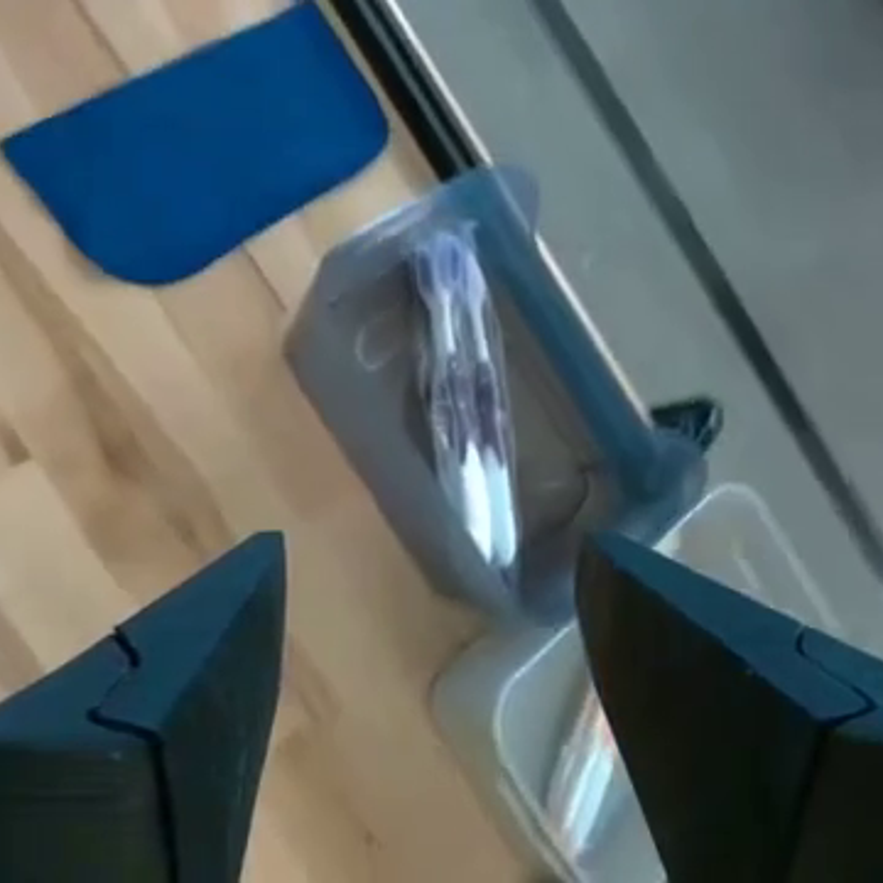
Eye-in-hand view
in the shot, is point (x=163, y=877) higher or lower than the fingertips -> Point (x=163, y=877) is lower in the shot.
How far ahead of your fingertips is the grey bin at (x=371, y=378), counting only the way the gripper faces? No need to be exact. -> 31 cm more.
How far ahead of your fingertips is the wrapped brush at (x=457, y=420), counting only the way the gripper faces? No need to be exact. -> 29 cm more.
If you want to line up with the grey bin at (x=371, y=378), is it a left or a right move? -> From what I can see, left.
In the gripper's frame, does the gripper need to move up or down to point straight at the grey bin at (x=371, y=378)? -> Move the gripper down.
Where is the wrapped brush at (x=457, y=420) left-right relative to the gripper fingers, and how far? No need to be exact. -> Approximately 3 cm to the right.
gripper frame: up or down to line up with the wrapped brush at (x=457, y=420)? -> It's down in the gripper's frame.
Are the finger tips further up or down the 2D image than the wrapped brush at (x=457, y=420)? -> The finger tips are further down in the 2D image.
